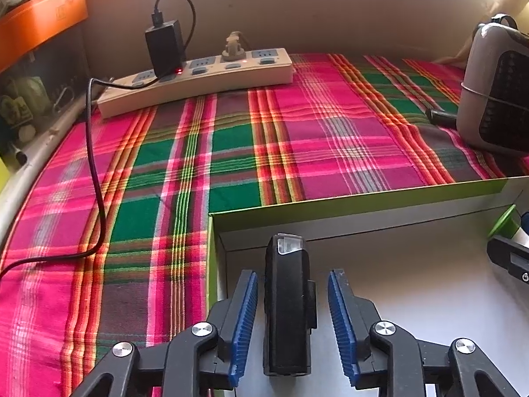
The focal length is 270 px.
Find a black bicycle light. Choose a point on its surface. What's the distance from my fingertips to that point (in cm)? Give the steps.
Where the fingertips would meet: pixel (291, 279), depth ~ 13.1 cm
Black bicycle light: pixel (289, 305), depth ~ 11.0 cm
Ahead = object depth - fingertip depth = 11.0 - 13.1 = -2.1 cm
Right of the fingertips ~ -0.1 cm
Down from the fingertips ~ 0.6 cm
Distance = sqrt(ahead**2 + right**2 + down**2) = sqrt((-2.1)**2 + (-0.1)**2 + 0.6**2) = 2.2 cm
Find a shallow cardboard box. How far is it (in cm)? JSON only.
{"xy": [335, 208], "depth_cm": 14.2}
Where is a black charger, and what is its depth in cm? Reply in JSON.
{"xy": [164, 46], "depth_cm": 25.3}
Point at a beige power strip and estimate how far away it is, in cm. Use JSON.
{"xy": [200, 79], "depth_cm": 27.6}
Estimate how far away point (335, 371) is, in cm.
11.3
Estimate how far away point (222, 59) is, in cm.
30.1
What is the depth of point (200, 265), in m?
0.151
